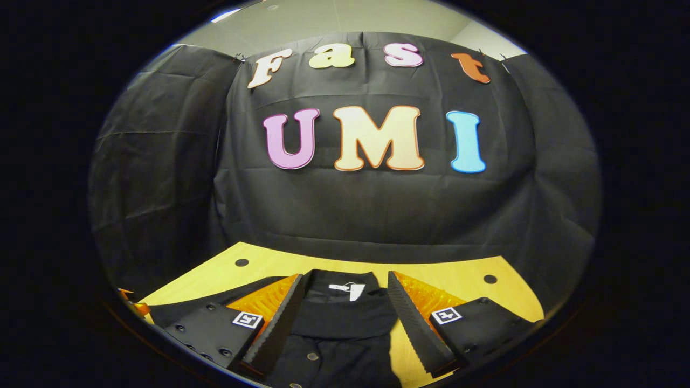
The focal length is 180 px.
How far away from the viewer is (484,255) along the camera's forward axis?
0.649 m

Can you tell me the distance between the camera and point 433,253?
0.714m

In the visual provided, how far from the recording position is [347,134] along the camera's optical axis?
675mm

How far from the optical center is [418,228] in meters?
0.703

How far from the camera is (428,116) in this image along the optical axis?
577 millimetres

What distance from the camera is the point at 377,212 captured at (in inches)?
28.55

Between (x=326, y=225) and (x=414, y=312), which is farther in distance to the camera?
(x=326, y=225)

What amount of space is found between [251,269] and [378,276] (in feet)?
1.326

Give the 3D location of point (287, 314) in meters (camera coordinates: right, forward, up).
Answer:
(-0.035, 0.092, -0.076)

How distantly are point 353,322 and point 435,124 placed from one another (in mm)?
807

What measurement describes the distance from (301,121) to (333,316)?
0.829 metres

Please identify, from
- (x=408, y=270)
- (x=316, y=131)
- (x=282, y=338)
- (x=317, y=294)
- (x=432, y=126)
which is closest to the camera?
(x=282, y=338)

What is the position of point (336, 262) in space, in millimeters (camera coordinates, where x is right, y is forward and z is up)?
(-17, 581, -197)

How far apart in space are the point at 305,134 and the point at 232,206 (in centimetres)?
61.6

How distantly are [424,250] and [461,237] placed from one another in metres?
0.190

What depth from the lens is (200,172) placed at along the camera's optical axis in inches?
30.40

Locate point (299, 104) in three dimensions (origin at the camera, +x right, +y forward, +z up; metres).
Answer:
(-0.194, 0.681, 0.568)

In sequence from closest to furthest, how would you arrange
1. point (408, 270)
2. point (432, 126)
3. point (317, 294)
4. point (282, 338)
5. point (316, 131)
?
1. point (282, 338)
2. point (317, 294)
3. point (408, 270)
4. point (432, 126)
5. point (316, 131)

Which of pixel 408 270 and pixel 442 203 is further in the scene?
pixel 442 203

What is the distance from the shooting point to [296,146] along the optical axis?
735 mm

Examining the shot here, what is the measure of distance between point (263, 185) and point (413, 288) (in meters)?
0.859

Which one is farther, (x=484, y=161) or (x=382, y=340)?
(x=484, y=161)

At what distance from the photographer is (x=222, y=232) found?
952 millimetres
